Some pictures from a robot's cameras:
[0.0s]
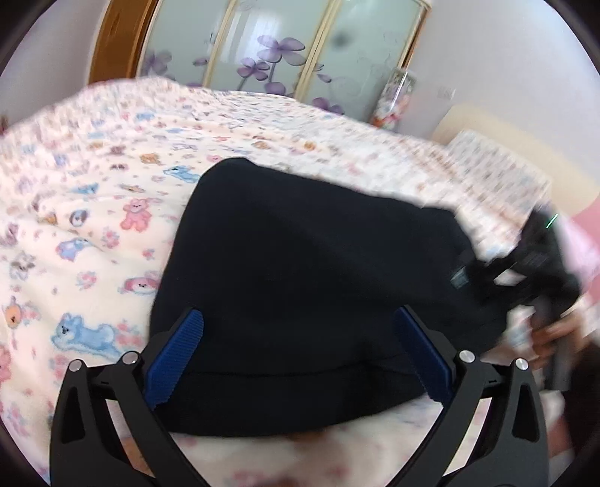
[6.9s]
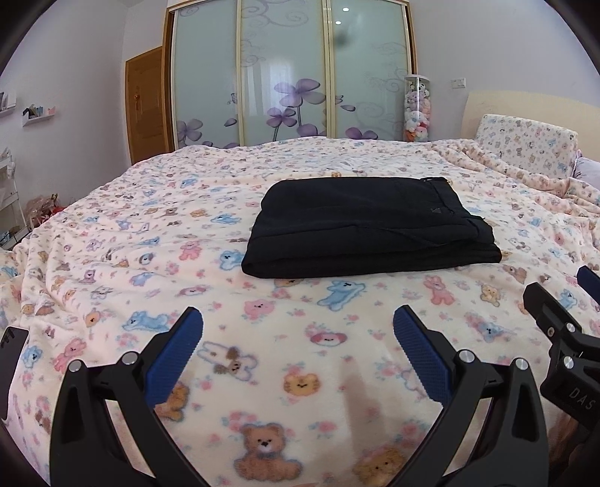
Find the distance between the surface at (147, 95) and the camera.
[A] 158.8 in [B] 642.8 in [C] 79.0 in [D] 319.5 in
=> [C] 79.0 in
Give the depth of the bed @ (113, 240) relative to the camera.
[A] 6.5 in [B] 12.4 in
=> [B] 12.4 in
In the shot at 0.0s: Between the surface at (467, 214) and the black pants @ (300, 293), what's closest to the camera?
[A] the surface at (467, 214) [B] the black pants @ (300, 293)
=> [B] the black pants @ (300, 293)
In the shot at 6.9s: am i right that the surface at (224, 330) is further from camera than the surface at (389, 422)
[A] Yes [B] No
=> [A] Yes
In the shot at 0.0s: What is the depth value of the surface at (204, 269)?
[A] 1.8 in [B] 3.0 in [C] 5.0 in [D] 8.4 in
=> [C] 5.0 in
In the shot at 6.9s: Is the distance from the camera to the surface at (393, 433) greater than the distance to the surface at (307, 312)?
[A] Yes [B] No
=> [B] No
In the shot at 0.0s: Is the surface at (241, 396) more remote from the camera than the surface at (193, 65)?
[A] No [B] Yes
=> [A] No
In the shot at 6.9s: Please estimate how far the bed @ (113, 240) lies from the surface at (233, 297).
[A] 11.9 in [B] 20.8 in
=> [A] 11.9 in
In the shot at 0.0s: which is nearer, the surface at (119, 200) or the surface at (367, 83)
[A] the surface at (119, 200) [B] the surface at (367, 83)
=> [A] the surface at (119, 200)
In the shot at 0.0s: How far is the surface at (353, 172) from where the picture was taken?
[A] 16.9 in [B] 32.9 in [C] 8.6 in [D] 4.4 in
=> [A] 16.9 in
